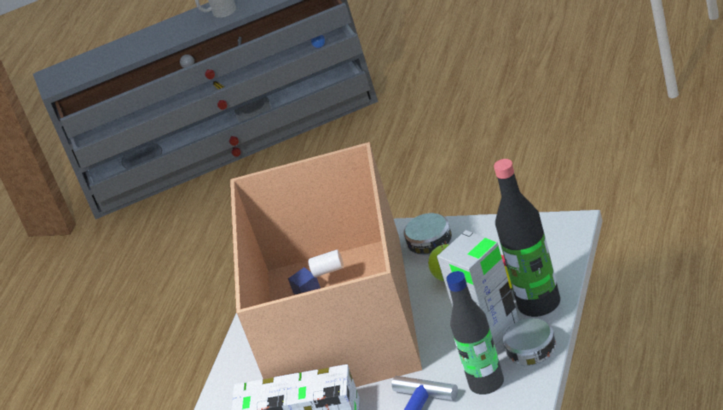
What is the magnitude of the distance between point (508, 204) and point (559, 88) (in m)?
2.13

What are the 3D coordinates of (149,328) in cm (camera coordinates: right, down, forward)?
(-55.4, 32.2, 456.3)

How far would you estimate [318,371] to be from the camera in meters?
2.89

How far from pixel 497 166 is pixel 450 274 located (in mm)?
204

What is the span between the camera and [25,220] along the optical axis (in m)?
5.00

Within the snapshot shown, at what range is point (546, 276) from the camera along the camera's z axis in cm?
293.7

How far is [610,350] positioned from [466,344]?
4.348 feet

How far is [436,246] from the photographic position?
3174 mm

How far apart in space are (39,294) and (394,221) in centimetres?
185.3

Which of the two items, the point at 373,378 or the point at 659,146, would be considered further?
the point at 659,146

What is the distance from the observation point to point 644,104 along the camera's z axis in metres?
4.78

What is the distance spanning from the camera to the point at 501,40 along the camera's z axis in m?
5.21

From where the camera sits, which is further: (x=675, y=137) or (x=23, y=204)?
(x=23, y=204)

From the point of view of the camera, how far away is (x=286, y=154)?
198.24 inches

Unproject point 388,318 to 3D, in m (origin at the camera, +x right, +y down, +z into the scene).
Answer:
(0.044, 0.186, 2.873)

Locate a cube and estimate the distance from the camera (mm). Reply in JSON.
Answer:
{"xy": [303, 282], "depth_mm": 3149}

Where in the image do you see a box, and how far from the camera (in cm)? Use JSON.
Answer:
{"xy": [482, 280], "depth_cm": 284.5}

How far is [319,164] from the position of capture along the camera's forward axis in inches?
123.48

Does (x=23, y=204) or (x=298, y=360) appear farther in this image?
(x=23, y=204)
